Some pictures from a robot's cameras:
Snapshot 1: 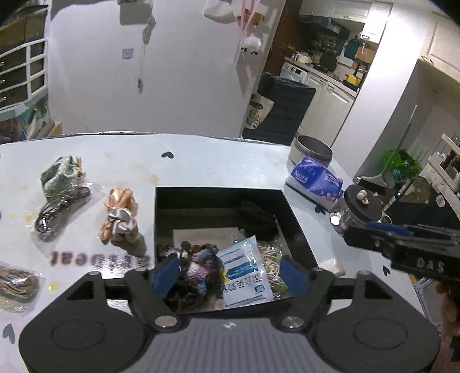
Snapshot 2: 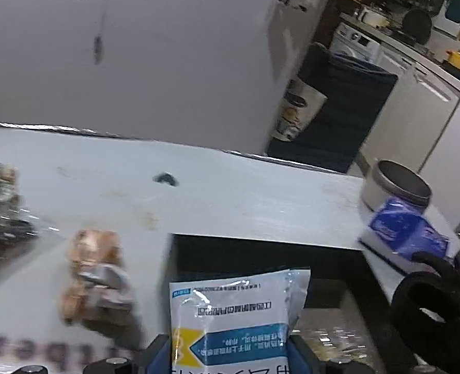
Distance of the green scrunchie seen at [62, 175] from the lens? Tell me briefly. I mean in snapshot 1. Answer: Estimated at 283 millimetres.
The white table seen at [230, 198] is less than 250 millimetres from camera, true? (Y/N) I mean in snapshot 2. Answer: N.
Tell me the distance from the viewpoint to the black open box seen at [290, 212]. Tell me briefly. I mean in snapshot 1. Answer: It's 318 millimetres away.
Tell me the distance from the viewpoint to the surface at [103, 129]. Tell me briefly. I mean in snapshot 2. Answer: That's 1176 millimetres.
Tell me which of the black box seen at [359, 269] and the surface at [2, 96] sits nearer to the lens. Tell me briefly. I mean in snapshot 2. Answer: That would be the black box seen at [359, 269].
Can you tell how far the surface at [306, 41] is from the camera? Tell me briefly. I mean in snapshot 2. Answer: I'd say 1129 millimetres.
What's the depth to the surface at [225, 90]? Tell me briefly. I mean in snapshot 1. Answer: The surface at [225, 90] sits about 1006 millimetres away.
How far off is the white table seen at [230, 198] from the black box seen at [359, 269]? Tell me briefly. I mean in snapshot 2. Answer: About 201 millimetres.
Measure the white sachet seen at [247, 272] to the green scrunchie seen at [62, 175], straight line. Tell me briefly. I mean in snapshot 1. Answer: ~342 millimetres
